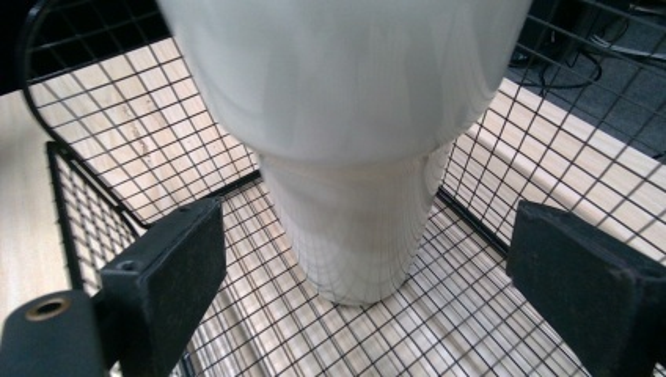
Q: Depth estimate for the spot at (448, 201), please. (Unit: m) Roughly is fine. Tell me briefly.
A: The spot at (448, 201) sits about 0.25 m away.
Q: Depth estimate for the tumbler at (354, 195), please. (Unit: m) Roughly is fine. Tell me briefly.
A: The tumbler at (354, 195) sits about 0.11 m away.
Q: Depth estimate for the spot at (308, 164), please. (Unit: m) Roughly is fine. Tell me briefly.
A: The spot at (308, 164) sits about 0.09 m away.
